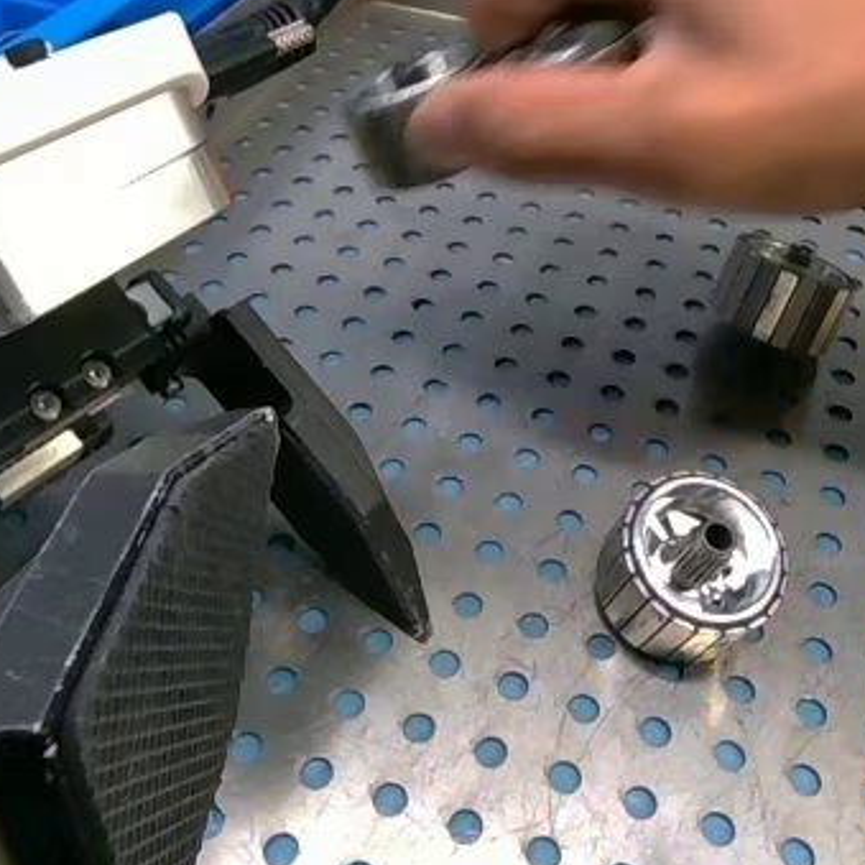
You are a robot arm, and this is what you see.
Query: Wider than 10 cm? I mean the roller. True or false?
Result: false
